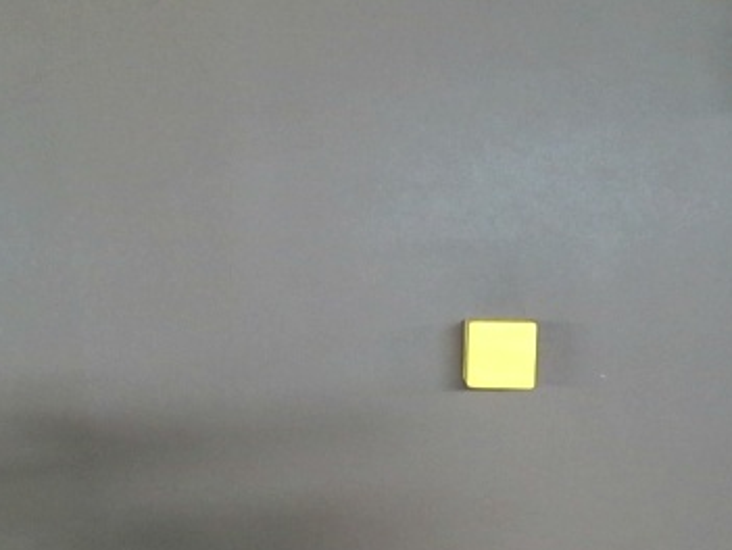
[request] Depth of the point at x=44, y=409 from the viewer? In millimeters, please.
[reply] 658mm
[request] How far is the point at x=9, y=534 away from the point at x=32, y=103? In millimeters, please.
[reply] 351mm
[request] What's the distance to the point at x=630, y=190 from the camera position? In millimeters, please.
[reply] 635mm
